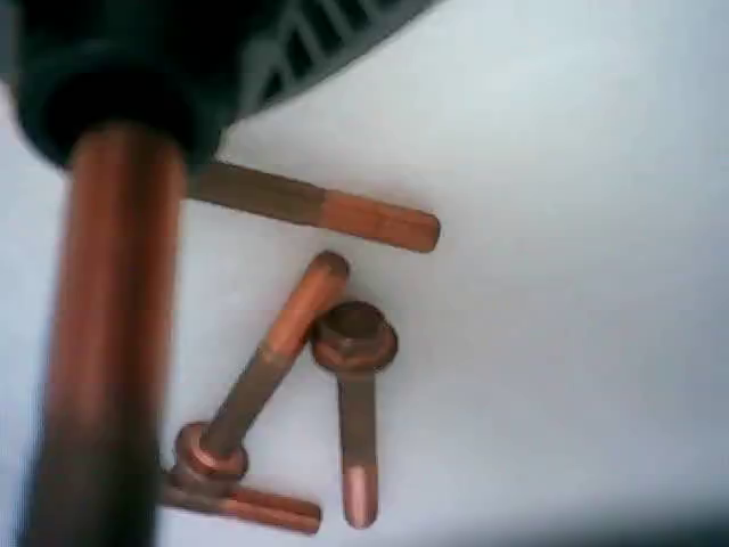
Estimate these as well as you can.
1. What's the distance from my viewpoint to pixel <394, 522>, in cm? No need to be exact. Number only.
19
